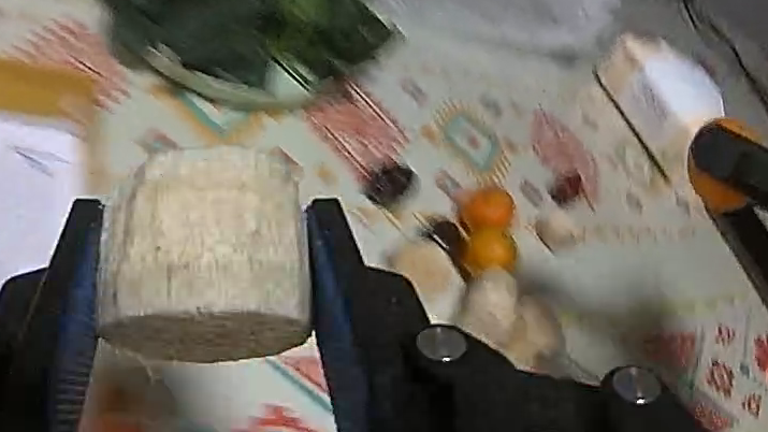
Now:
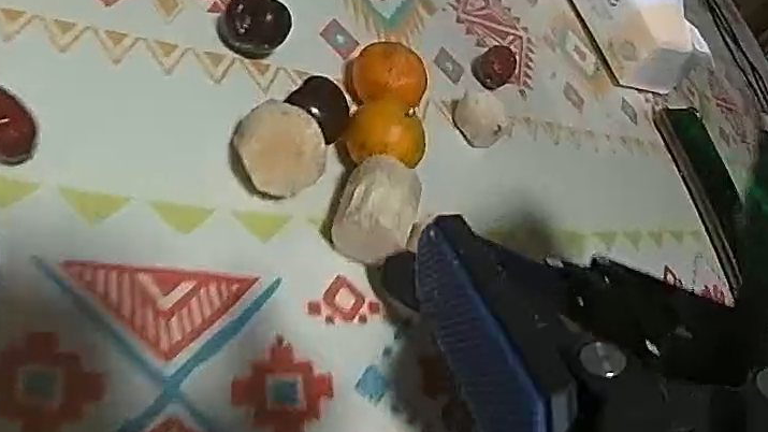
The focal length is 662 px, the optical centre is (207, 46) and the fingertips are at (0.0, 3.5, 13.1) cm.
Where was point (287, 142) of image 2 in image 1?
[423, 266]
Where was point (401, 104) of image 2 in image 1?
[499, 229]
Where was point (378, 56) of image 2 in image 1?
[479, 197]
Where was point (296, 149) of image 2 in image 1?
[430, 271]
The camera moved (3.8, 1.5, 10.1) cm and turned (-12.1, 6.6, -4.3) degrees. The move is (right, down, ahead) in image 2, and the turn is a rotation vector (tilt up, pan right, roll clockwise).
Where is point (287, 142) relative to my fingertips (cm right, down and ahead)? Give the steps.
In image 1: (423, 266)
Lens distortion: too large to triangulate
Depth ≈ 22.3 cm
Right of the camera = (x - centre x) × depth / focal length = (287 - 207) × 22.3 / 662 = 2.7 cm
Down from the camera = (y - centre y) × depth / focal length = (142 - 46) × 22.3 / 662 = 3.2 cm
From the fingertips = (right, down, depth) - fingertips = (2.7, 3.2, 22.3) - (0.0, 3.5, 13.1) = (2.7, -0.3, 9.2) cm
Is that point where the fingertips would close? no
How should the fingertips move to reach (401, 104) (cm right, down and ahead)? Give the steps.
In image 1: (499, 229)
Lens distortion: too large to triangulate
Depth ≈ 24.7 cm
Right of the camera ≈ 7.5 cm
Down from the camera ≈ 2.2 cm
From the fingertips = (right, down, depth) - fingertips = (7.5, 2.2, 24.7) - (0.0, 3.5, 13.1) = (7.5, -1.3, 11.6) cm
Is that point where the fingertips would close? no
